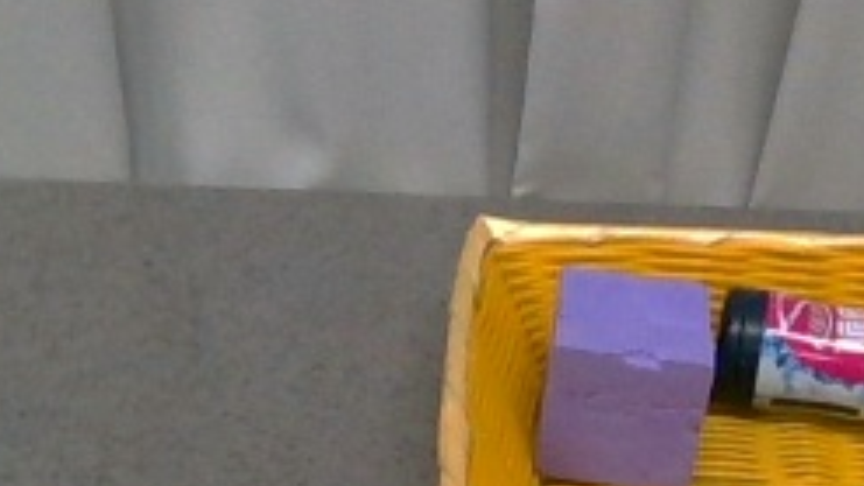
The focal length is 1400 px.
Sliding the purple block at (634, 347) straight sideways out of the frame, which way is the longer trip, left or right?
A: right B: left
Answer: B
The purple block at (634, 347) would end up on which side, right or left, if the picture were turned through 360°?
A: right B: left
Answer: A
